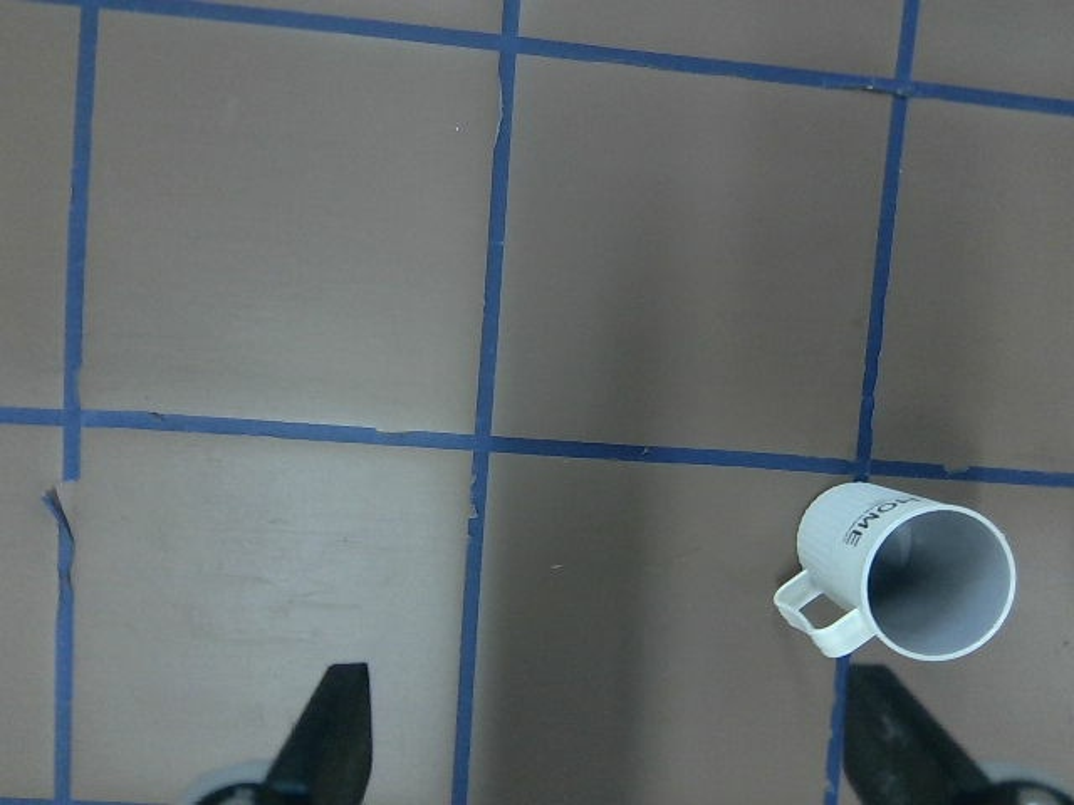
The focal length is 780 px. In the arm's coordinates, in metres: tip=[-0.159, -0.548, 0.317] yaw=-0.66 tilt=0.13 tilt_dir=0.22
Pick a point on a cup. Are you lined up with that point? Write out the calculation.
Cup: at (918, 571)
Spot straight below the gripper: (524, 492)
Error right in the picture: about 0.239 m
Error up in the picture: about -0.054 m
Picture right, in the arm's axes = (cos(yaw), sin(yaw)) = (cos(-0.66), sin(-0.66)) = (0.790, -0.613)
Picture up, in the arm's axes = (-sin(yaw), cos(yaw)) = (0.613, 0.790)
Move = error right * picture right + error up * picture up = 0.239 * (0.790, -0.613) + (-0.054) * (0.613, 0.790) = (0.156, -0.189) m
Goal = tip + move = (-0.159, -0.548) + (0.156, -0.189) = (-0.003, -0.737) m
Length of the move = sqrt(0.156^2 + (-0.189)^2) = 0.245 m
Lined up (within 0.02 m)? 0.245 >= 0.02, so no
